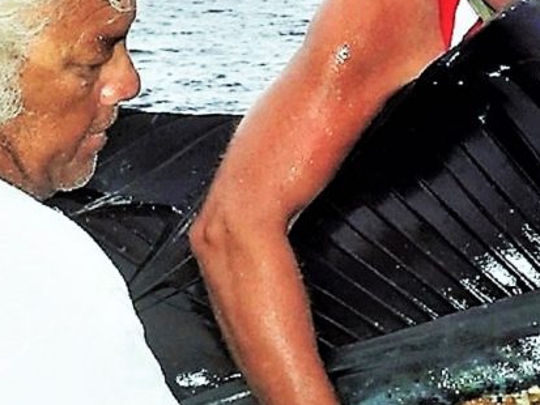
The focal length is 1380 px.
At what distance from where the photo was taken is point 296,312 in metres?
1.79

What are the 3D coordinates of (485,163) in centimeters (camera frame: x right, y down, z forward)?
(30, -5, 190)

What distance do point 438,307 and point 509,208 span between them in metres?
0.17

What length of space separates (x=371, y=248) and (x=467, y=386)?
0.81ft

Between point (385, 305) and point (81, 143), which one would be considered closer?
point (81, 143)

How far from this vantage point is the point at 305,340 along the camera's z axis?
1.78 m

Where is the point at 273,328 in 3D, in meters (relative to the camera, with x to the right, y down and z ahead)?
(0.01, 0.16, 1.78)

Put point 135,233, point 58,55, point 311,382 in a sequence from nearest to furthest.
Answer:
point 58,55
point 311,382
point 135,233

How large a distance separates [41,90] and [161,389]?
289mm

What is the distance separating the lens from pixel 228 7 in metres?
3.17

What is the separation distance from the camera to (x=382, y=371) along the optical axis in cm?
185

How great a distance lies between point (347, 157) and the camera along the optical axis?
1.94 m

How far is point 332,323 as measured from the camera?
1914 millimetres

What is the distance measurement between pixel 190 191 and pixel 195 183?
0.05ft

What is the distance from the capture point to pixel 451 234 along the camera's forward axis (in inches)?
75.0

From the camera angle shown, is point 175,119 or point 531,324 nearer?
point 531,324

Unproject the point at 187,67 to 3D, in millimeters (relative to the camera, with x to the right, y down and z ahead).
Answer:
(-223, -368, 3777)

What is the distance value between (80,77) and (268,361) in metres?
0.63

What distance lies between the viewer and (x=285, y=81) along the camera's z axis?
6.31 feet

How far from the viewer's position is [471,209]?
6.23ft

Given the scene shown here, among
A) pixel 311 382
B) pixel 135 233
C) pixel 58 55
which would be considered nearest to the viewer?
pixel 58 55

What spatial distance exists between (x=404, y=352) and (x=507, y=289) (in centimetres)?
16
